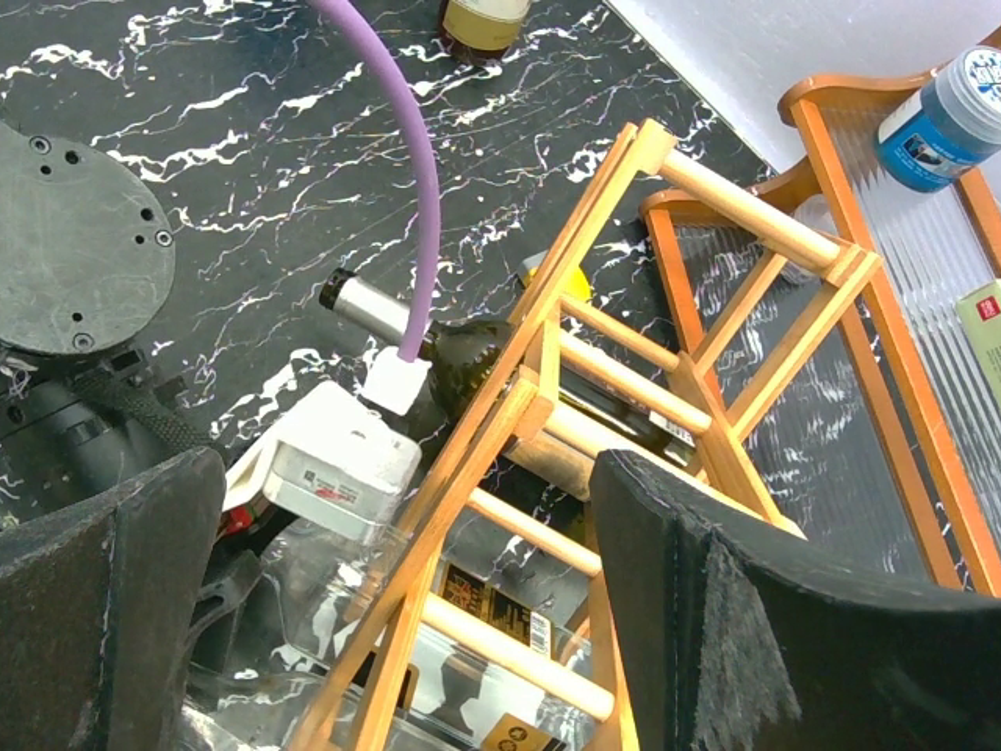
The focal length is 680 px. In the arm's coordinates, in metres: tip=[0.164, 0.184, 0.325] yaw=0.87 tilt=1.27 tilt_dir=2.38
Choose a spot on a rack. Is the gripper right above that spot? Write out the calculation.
Rack: at (518, 415)
Going straight down, the gripper lands at: (326, 592)
Gap right in the picture ~ 0.056 m
Gap up in the picture ~ 0.044 m
Picture right, in the arm's axes = (cos(yaw), sin(yaw)) = (cos(0.87), sin(0.87)) = (0.645, 0.764)
Picture up, in the arm's axes = (-sin(yaw), cos(yaw)) = (-0.764, 0.645)
Move = gap right * picture right + gap up * picture up = 0.056 * (0.645, 0.764) + 0.044 * (-0.764, 0.645) = (0.003, 0.071) m
New position = tip + move = (0.164, 0.184) + (0.003, 0.071) = (0.167, 0.255) m
Length of the move = sqrt(0.003**2 + 0.071**2) = 0.071 m
Lined up (within 0.02 m)? 0.071 >= 0.02, so no
